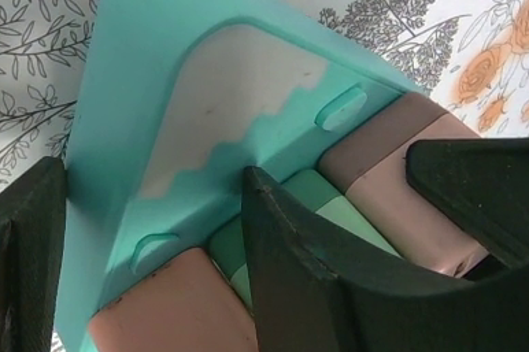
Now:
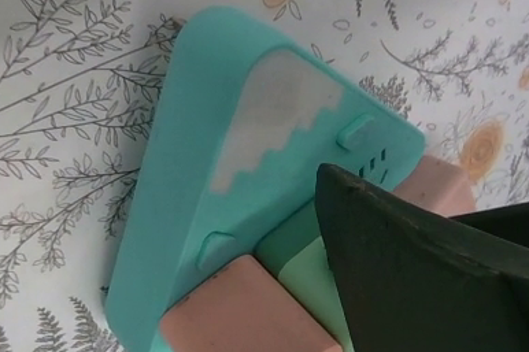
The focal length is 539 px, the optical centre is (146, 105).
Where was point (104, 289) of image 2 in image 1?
hidden
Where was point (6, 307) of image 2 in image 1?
out of view
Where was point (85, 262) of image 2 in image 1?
hidden
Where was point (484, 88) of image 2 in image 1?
out of view
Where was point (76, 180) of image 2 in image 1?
out of view
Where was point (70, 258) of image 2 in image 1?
hidden
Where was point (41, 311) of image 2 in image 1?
out of view
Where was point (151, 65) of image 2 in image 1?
out of view
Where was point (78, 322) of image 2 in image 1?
hidden
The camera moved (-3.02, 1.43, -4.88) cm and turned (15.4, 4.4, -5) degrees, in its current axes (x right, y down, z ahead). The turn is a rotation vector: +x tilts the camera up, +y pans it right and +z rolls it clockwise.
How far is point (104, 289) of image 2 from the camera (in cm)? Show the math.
Match in image 1: hidden, so can't triangulate
Depth by eye: about 21.3 cm
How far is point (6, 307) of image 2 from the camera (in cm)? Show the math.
Match in image 1: out of view, so can't triangulate
Depth by eye: about 19.3 cm
